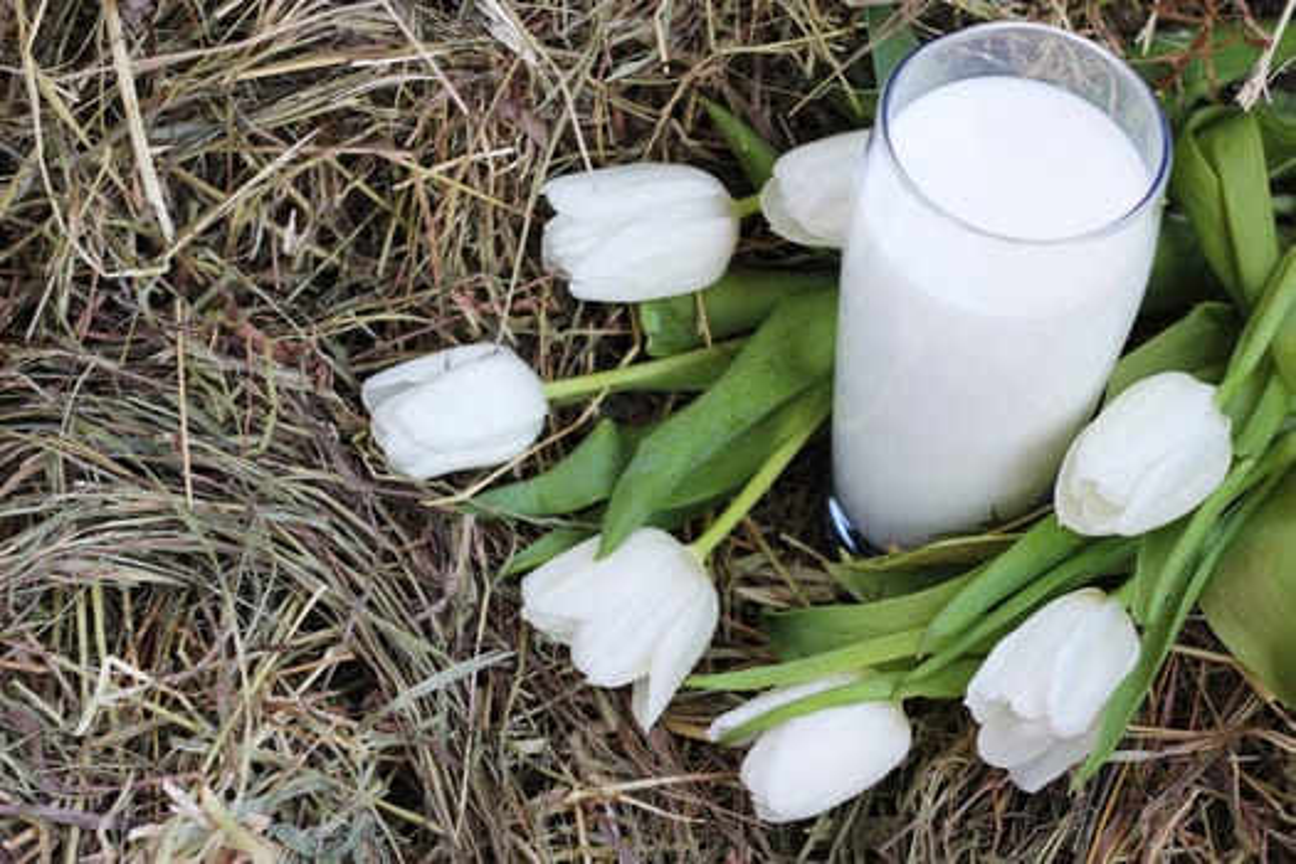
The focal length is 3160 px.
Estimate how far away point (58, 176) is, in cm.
85.3
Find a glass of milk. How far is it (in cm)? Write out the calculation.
Location: (986, 275)
Edge pixels: (907, 541), (1060, 33)
Apparent size = √((1060 − 907)² + (541 − 33)²) = 531 px
Physical size ≈ 13.1 cm
Depth = focal length × physical size / apparent size = 3160 × 13.1 / 531 = 78.0 cm
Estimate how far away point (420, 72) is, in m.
0.86
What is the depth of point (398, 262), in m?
0.89
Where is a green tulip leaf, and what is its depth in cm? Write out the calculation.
Location: (1181, 588)
Edge pixels: (1075, 783), (1289, 440)
Apparent size = √((1289 − 1075)² + (783 − 440)²) = 404 px
Physical size ≈ 10.3 cm
Depth = focal length × physical size / apparent size = 3160 × 10.3 / 404 = 80.6 cm
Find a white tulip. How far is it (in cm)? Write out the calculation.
Location: (628, 613)
Edge pixels: (531, 573), (704, 648)
Apparent size = √((704 − 531)² + (648 − 573)²) = 189 px
Physical size ≈ 4.9 cm
Depth = focal length × physical size / apparent size = 3160 × 4.9 / 189 = 81.9 cm
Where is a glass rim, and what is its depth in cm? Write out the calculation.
Location: (1092, 50)
Edge pixels: (880, 104), (1171, 159)
Apparent size = √((1171 − 880)² + (159 − 104)²) = 296 px
Physical size ≈ 7.1 cm
Depth = focal length × physical size / apparent size = 3160 × 7.1 / 296 = 75.8 cm
